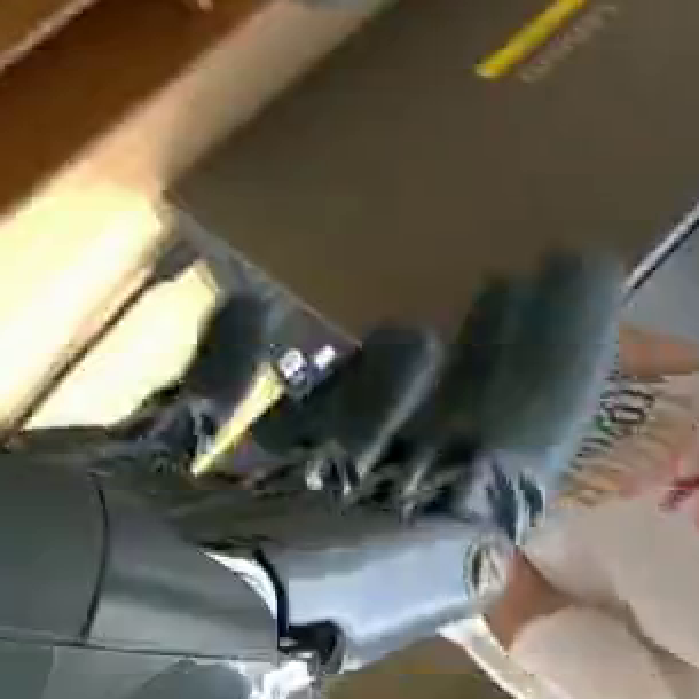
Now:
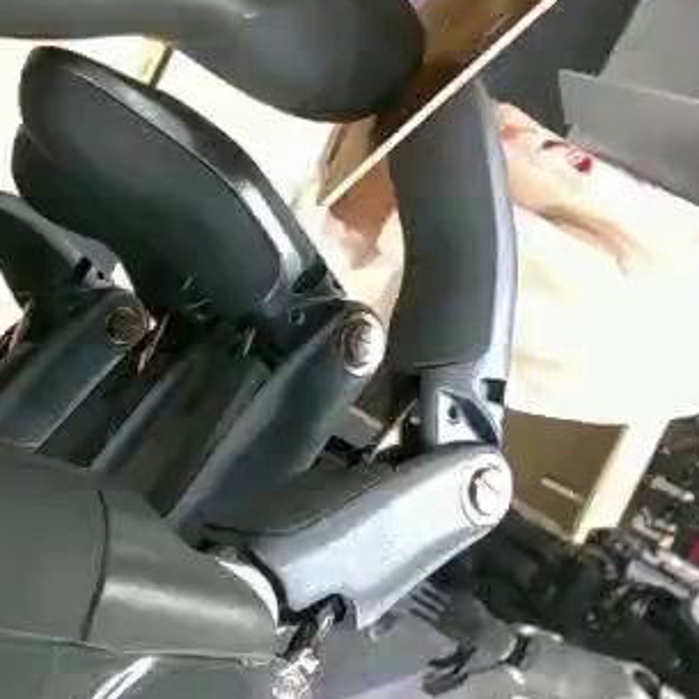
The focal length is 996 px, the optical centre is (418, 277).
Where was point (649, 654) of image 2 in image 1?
out of view
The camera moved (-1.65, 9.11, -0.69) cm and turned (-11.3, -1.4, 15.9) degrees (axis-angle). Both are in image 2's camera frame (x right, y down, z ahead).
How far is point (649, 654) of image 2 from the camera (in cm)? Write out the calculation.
Match in image 1: out of view, so can't triangulate
Depth ≈ 191.9 cm
